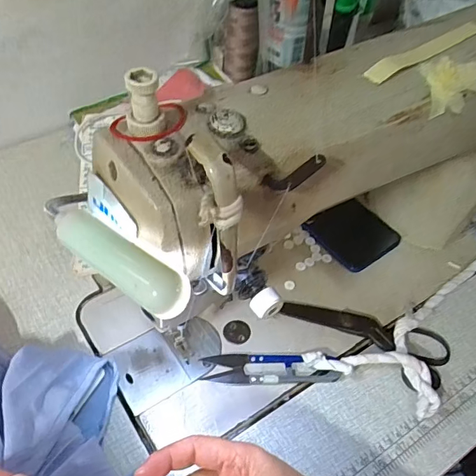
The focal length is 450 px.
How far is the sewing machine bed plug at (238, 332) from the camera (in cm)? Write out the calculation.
Endpoints: (222, 332), (251, 332)
True span: about 2.6 cm
Apparent span = 251 - 222 = 29 px
Distance = focal length * true span / apparent span = 450 * 2.6 / 29 = 40.3 cm
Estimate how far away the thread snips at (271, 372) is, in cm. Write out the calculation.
Endpoints: (202, 377), (341, 376)
True span: about 11.9 cm
Apparent span = sqrt((341 - 202)^2 + (377 - 376)^2) = 139 px
Distance = focal length * true span / apparent span = 450 * 11.9 / 139 = 38.5 cm
